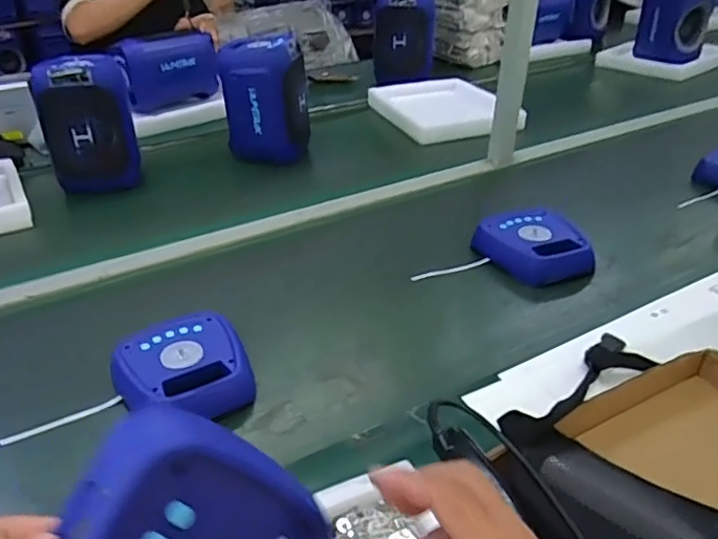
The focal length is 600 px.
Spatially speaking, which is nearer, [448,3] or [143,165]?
[143,165]

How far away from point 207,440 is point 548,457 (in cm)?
36.8

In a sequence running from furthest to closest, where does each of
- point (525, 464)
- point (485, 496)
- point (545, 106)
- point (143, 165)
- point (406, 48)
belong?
point (545, 106)
point (406, 48)
point (143, 165)
point (525, 464)
point (485, 496)

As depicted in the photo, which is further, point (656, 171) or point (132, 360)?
point (656, 171)

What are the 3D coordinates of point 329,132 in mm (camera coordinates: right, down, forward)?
(-71, -326, 1437)

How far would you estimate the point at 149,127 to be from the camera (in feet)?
4.61

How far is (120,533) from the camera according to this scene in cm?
29.1

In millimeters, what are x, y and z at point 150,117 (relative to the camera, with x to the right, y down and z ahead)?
(-497, -360, 1413)

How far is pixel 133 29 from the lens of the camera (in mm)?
1521

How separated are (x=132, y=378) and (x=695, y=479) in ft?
2.33

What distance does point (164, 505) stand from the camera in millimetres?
311

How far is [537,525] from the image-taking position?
52.8 cm

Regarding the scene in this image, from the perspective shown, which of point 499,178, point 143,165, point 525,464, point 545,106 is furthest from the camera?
point 545,106

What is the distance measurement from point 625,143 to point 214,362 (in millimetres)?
1123

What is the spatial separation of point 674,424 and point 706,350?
11.6 cm

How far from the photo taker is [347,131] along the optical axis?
4.721ft

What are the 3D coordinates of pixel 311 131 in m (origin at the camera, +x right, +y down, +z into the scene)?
(-0.114, -0.329, 1.438)

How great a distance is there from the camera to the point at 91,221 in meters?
1.24

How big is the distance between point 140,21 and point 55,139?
1.698ft

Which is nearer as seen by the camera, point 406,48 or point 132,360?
point 132,360

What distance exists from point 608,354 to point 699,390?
0.12 meters

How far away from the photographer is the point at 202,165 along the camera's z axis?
137.7cm

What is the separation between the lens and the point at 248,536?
1.151 feet
